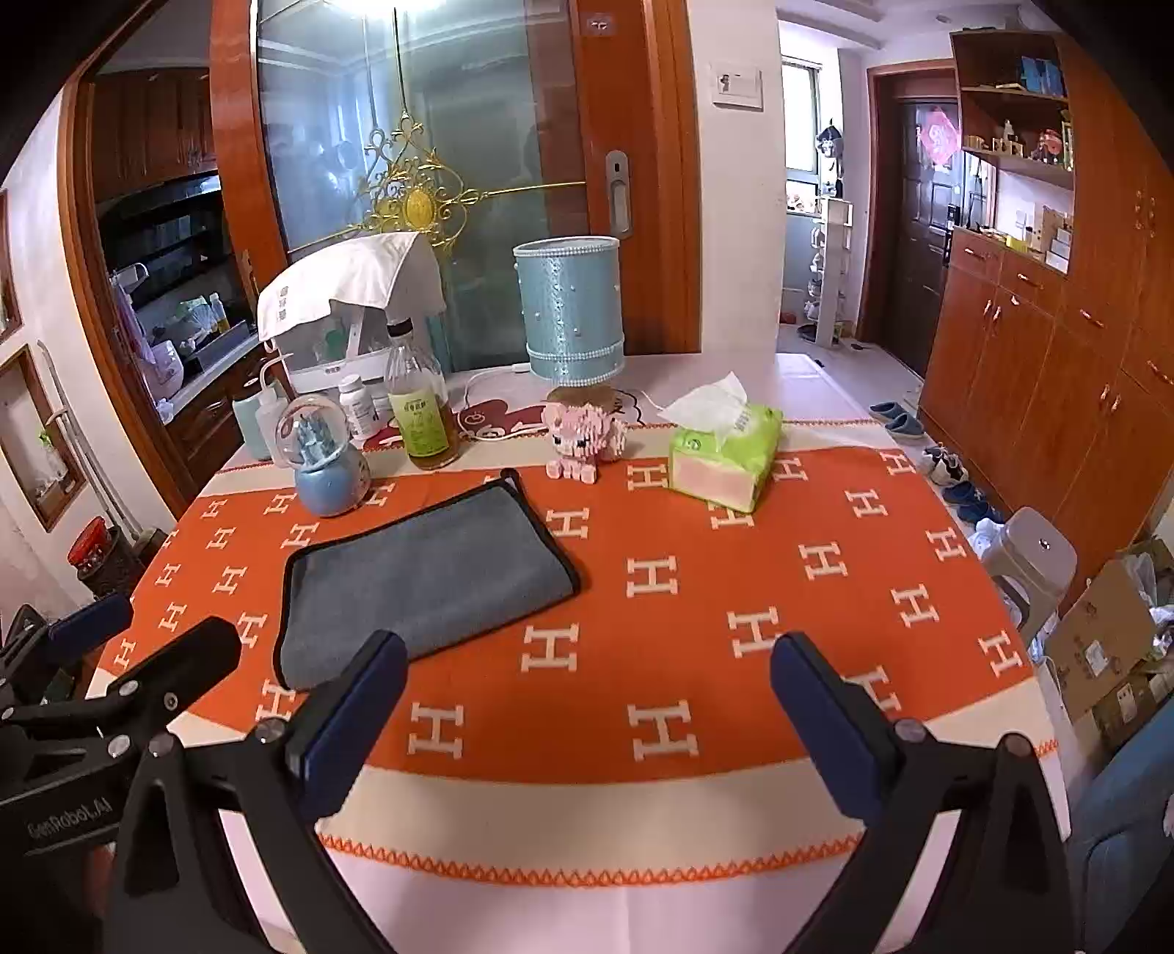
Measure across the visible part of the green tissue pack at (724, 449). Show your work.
Physical span ≈ 10.9 cm
Edges: (674, 432), (771, 465)
Apparent span = √((771 − 674)² + (465 − 432)²) = 102 px
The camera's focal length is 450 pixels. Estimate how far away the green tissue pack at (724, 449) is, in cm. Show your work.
Depth = focal length × physical span ÷ apparent span = 450 × 10.9 ÷ 102 = 48.1 cm
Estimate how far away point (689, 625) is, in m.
0.37
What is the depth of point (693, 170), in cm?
57.9
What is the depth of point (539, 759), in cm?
28.9
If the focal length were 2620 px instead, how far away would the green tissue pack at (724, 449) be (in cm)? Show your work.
Depth = focal length × physical span ÷ apparent span = 2620 × 10.9 ÷ 102 = 280.0 cm
